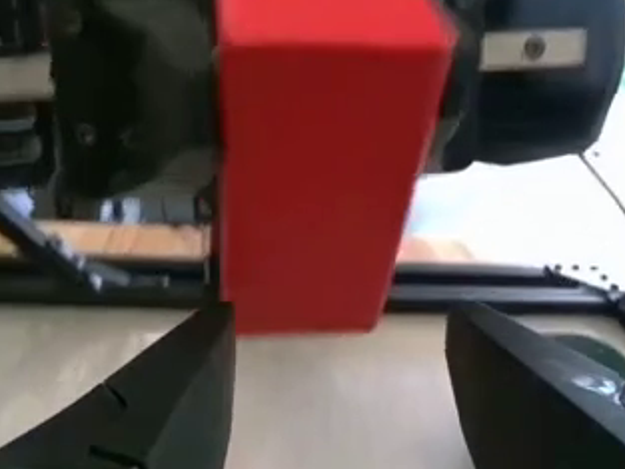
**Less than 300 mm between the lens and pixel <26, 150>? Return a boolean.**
true

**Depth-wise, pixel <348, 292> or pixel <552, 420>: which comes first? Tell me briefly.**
Comparing pixel <348, 292> and pixel <552, 420>, the smaller distance from the camera belongs to pixel <552, 420>.

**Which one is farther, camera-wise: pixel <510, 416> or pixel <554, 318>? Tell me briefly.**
Of pixel <510, 416> and pixel <554, 318>, the camera is farther from pixel <554, 318>.

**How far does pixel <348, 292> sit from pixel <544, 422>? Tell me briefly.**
Pixel <544, 422> and pixel <348, 292> sit about 36 mm from each other.

